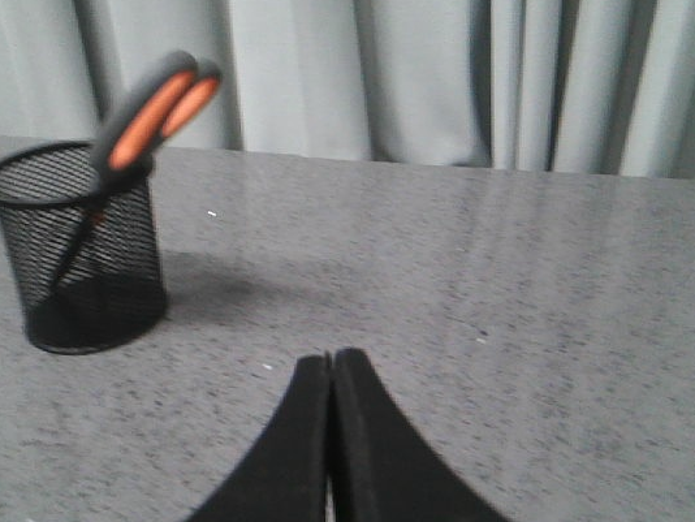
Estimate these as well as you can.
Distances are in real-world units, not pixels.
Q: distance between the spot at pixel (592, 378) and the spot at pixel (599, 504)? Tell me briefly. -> Best guess: 8.0 cm.
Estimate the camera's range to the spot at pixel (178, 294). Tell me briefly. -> Approximately 40.7 cm.
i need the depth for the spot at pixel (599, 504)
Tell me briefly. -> Roughly 27.1 cm.
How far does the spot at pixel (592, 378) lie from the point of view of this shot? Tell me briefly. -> About 33.7 cm from the camera.
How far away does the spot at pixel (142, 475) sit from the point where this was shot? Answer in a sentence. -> The depth is 28.4 cm.
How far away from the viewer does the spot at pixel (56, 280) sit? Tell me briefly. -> Estimated at 33.6 cm.
